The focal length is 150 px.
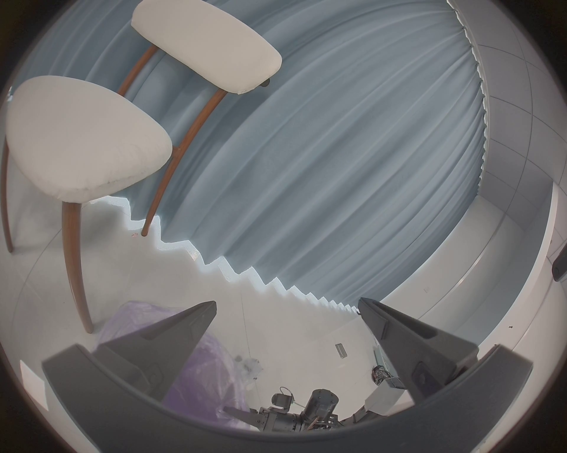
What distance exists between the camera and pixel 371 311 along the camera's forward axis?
75 mm

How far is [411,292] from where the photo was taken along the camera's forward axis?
69.86 inches

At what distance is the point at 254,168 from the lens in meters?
0.545

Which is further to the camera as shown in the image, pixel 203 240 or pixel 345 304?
pixel 345 304

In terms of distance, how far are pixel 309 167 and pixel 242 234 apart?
43.3 centimetres

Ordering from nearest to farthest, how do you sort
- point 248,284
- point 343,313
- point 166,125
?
point 166,125, point 248,284, point 343,313

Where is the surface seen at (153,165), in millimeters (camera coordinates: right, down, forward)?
(-210, -100, 189)

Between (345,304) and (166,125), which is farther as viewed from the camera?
(345,304)

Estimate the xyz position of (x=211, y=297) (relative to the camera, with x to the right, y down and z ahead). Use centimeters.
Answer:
(-30.6, 29.9, 57.4)

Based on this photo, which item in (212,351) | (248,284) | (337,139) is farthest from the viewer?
(248,284)

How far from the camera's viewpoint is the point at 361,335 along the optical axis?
1359 mm

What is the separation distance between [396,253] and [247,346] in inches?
55.46

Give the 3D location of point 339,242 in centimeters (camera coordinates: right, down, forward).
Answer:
(33.0, 9.6, 88.1)

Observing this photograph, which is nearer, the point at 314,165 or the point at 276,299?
the point at 314,165

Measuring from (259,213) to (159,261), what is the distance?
0.467 metres

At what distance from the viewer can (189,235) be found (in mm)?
635

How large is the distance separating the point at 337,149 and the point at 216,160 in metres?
0.471

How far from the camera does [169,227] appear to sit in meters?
0.511

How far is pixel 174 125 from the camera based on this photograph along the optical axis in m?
0.356

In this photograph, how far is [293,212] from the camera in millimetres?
642

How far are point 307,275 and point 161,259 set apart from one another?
2.625ft

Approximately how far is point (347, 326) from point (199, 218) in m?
1.594

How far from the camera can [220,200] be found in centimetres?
59.5
